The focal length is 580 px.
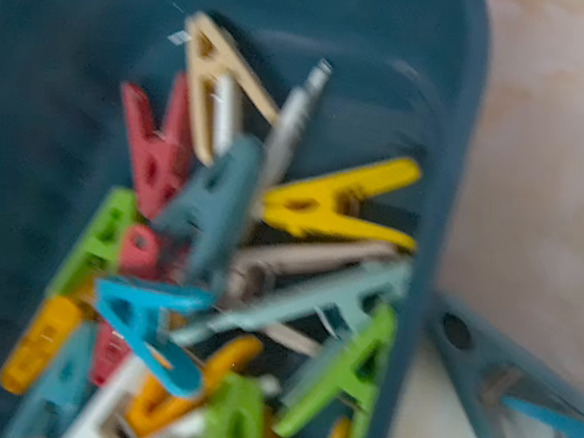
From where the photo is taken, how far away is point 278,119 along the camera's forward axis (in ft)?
0.727

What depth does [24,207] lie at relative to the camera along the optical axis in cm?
22.8

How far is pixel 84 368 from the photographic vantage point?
0.708ft

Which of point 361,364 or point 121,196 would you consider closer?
point 361,364

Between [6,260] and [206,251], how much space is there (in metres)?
0.079

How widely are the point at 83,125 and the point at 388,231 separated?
12.4cm

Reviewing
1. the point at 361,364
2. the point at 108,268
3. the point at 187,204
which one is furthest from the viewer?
the point at 108,268

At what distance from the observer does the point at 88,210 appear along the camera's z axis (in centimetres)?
24.4

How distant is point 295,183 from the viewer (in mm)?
220

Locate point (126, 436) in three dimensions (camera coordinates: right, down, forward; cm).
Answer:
(-5.0, 6.4, 19.2)

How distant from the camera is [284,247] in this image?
212mm

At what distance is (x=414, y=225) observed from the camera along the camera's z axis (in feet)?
0.650

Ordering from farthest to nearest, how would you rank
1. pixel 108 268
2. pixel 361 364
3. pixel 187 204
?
pixel 108 268 → pixel 187 204 → pixel 361 364

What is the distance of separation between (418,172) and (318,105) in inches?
1.97

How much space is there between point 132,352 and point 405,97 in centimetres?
12.5

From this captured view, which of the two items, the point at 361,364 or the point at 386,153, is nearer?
the point at 361,364

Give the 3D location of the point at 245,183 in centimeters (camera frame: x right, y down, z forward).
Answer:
(-1.4, -1.1, 19.8)

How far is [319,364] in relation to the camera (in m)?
0.186

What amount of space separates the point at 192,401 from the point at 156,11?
0.140 meters

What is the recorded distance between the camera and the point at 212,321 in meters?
0.193

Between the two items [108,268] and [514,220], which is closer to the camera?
[514,220]

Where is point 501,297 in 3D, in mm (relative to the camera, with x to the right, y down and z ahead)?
(70, 24, 185)

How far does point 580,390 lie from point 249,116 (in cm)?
14.9
